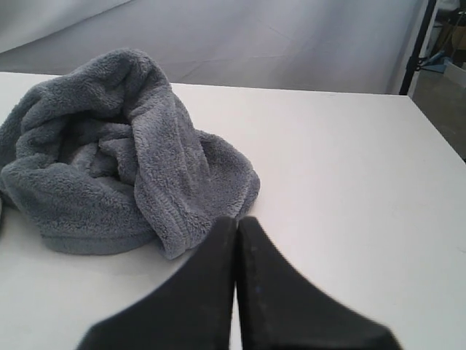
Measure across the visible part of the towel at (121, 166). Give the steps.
Actual span ≈ 20.5 cm
Edges: (43, 242), (184, 106)
Span in pixels = √((184 - 43)² + (242 - 106)²) = 196 px
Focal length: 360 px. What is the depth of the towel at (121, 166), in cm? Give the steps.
Depth = focal length · actual span / span in pixels = 360 · 20.5 / 196 = 37.7 cm
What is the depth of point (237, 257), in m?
0.100
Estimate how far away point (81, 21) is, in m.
1.079
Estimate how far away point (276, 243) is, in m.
0.356
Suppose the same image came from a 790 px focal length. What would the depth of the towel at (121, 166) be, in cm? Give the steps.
Depth = focal length · actual span / span in pixels = 790 · 20.5 / 196 = 82.6 cm
